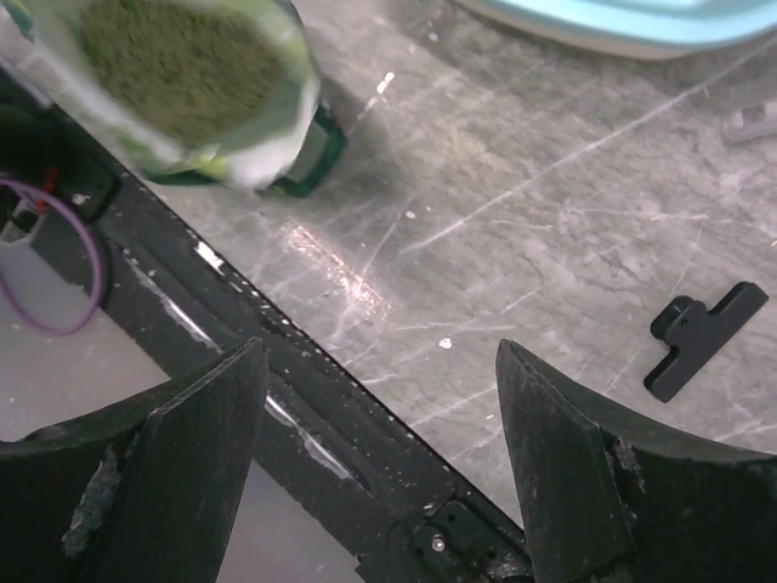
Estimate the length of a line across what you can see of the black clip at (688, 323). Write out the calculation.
Actual size ≈ 4.4 cm
Endpoints: (669, 304), (716, 351)
Size in pixels = √((716 - 669)² + (351 - 304)²) = 66 px
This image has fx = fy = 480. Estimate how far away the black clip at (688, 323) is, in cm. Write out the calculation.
Distance from the camera = focal length × actual size / size in pixels = 480 × 4.4 / 66 = 32.0 cm
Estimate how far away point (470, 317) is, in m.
0.38
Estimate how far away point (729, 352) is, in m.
0.33
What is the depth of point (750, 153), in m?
0.33
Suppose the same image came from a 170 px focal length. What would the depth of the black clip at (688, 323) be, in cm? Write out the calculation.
Distance from the camera = focal length × actual size / size in pixels = 170 × 4.4 / 66 = 11.3 cm
